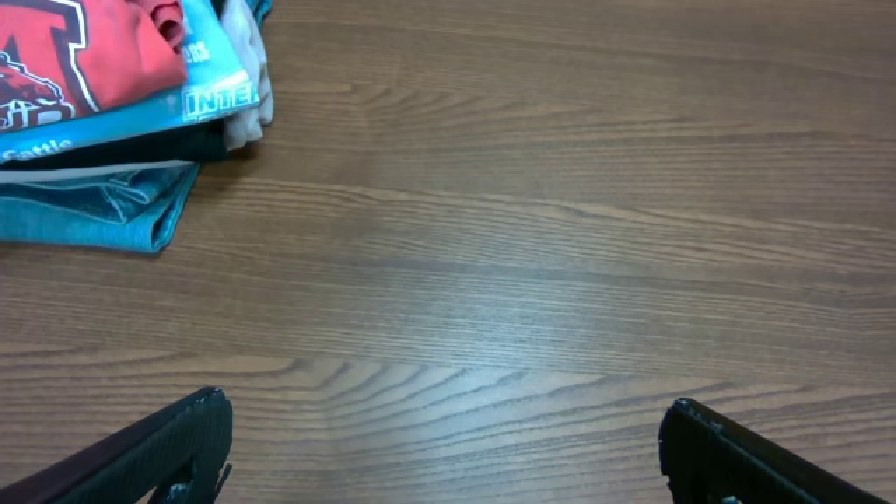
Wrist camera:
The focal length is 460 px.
vertical offset, wrist-cam image, gripper line to the red T-shirt seen at (x=88, y=49)
Use cm.
=> Up by 6.4 cm.
What's the spacing between the jaw tips and the denim-blue garment seen at (x=109, y=210), in cm?
=> Approx. 38.2 cm.
so is the red T-shirt seen at (x=88, y=49) left of the tool tip or what
=> Yes.
